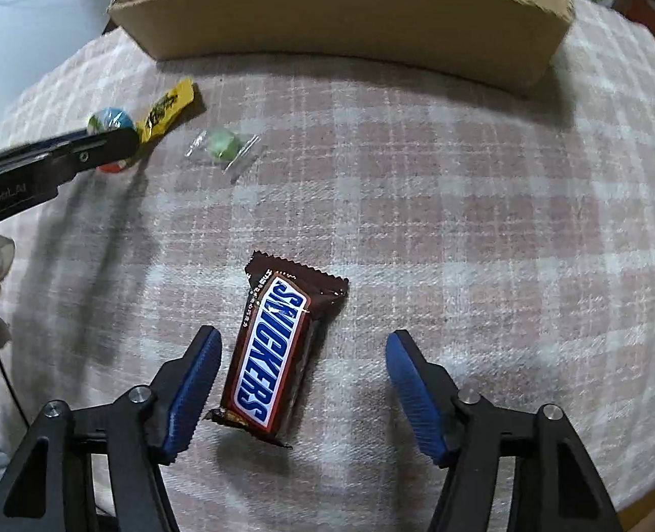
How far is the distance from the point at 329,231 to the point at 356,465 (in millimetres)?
105

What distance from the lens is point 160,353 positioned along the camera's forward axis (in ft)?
0.451

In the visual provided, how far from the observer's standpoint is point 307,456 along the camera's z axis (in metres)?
0.122

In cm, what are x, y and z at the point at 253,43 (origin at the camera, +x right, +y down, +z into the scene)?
(-3.9, -12.6, 14.0)

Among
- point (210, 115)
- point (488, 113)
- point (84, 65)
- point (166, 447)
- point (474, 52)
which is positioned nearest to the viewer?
point (166, 447)

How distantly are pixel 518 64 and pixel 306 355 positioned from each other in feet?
0.536

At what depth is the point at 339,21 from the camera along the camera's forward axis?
0.112m

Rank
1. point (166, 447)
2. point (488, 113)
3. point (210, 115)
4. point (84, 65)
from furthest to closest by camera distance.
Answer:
point (84, 65) → point (210, 115) → point (488, 113) → point (166, 447)

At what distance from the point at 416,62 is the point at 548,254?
11.4 centimetres

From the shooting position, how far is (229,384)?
112 mm

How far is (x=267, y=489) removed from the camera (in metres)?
0.122

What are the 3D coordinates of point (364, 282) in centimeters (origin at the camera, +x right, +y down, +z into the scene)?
(1.5, 0.7, 12.9)

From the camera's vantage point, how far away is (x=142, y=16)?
0.359ft

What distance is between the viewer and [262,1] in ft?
0.337

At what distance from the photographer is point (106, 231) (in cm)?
15.3

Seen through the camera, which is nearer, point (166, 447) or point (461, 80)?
point (166, 447)

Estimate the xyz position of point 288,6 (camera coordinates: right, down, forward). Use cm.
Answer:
(-1.5, -11.8, 10.5)

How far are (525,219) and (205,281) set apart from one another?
0.152 m

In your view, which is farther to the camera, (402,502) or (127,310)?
(127,310)

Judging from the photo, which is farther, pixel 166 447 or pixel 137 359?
pixel 137 359

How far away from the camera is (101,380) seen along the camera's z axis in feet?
0.462

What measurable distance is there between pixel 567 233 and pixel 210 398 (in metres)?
0.188

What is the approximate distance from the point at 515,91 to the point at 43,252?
1.071 ft
